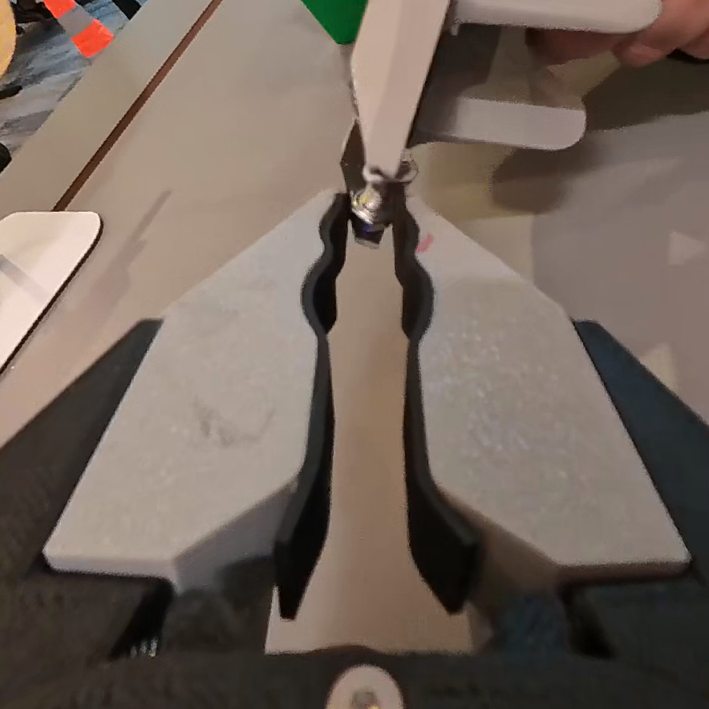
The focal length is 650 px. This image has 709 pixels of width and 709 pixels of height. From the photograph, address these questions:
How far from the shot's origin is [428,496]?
7.4cm

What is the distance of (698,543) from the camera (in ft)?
0.225

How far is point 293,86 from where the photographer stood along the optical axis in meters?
0.392

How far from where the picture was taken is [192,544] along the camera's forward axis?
0.070 metres

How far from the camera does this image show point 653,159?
0.726 feet

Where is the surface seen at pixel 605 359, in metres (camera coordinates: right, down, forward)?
(0.035, 0.000, 0.089)

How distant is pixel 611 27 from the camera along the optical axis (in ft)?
0.416

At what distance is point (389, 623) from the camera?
19.3 cm

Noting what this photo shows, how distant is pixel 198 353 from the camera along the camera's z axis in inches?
3.59

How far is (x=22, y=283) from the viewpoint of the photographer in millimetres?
430

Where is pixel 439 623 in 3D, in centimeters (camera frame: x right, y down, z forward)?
(2.4, 6.9, 18.6)
